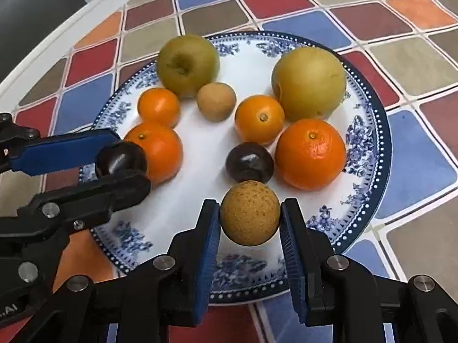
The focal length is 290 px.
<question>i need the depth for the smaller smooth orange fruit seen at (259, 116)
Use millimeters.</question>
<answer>169 millimeters.</answer>
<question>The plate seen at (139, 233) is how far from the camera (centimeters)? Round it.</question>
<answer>16 centimeters.</answer>
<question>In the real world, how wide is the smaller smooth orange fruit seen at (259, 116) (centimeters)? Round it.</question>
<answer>3 centimeters.</answer>
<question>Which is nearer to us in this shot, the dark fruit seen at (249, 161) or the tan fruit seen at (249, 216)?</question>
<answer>The tan fruit.</answer>
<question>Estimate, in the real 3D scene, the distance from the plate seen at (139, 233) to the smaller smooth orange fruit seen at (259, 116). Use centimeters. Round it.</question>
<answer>10 centimeters.</answer>
